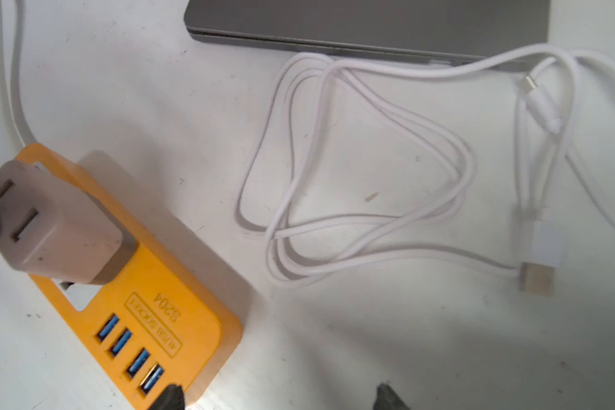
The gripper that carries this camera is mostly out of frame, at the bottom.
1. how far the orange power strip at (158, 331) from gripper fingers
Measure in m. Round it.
0.07 m
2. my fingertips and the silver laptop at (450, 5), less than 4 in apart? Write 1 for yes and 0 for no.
0
